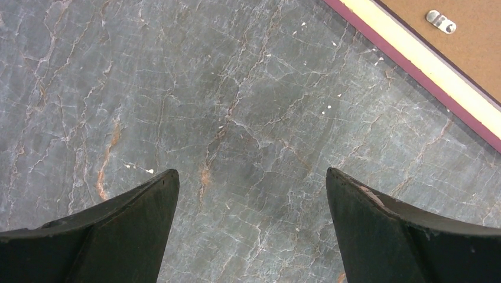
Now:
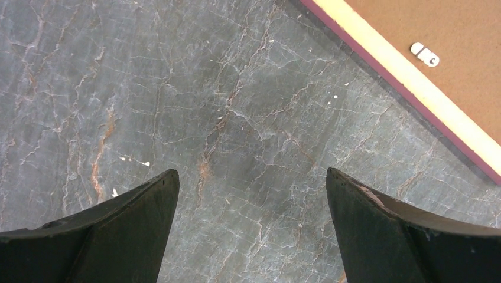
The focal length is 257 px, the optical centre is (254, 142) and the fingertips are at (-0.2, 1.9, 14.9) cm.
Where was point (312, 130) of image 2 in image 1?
[308, 138]
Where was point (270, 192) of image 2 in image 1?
[269, 197]
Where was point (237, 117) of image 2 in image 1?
[236, 126]
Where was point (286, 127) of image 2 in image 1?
[283, 136]
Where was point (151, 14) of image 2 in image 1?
[157, 31]
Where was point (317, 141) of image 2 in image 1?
[313, 149]
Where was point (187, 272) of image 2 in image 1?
[188, 276]
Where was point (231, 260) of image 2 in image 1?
[231, 264]
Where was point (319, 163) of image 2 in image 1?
[314, 169]
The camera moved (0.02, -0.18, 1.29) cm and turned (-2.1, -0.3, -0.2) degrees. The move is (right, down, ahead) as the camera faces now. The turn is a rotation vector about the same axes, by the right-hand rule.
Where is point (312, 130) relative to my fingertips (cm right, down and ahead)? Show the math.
In image 1: (308, 138)
Lens distortion: small
With the camera's turn undone = (308, 138) rotated by (2.1, 0.3, 0.2) degrees = (310, 129)
Parallax in x = 310 - 312 = -2 px, too small to triangulate
Depth by eye ≈ 22.4 cm
Right of the camera = (x - centre x) * depth / focal length = (312 - 254) * 22.4 / 257 = 5.1 cm
Down from the camera = (y - centre y) * depth / focal length = (130 - 142) * 22.4 / 257 = -1.0 cm
Offset = (right, down, depth) - fingertips = (5.1, -1.0, 22.4) - (-0.2, 1.9, 14.9) = (5.3, -2.9, 7.5) cm
Between the fingers? no
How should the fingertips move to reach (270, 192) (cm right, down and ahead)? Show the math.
In image 1: (269, 197)
Lens distortion: small
With the camera's turn undone = (269, 197) rotated by (2.1, 0.3, 0.2) degrees = (270, 187)
Parallax in y = 187 - 192 = -5 px, too small to triangulate
Depth by eye ≈ 23.7 cm
Right of the camera = (x - centre x) * depth / focal length = (270 - 254) * 23.7 / 257 = 1.5 cm
Down from the camera = (y - centre y) * depth / focal length = (192 - 142) * 23.7 / 257 = 4.6 cm
Offset = (right, down, depth) - fingertips = (1.5, 4.6, 23.7) - (-0.2, 1.9, 14.9) = (1.7, 2.7, 8.8) cm
Between the fingers? no
